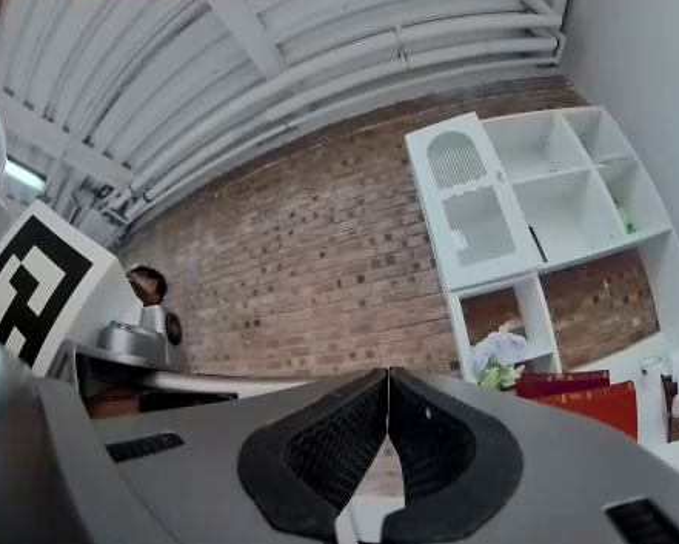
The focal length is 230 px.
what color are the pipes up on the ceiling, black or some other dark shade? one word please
white
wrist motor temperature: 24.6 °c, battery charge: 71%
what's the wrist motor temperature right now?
24.6 °c
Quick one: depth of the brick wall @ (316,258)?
49.5 inches.
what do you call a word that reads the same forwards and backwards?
a palindrome
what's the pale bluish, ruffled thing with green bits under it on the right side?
it looks like a bunch of pale blue flowers with green leaves.
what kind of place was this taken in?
it's an indoor room with a brick wall and a white ceiling with exposed pipes.
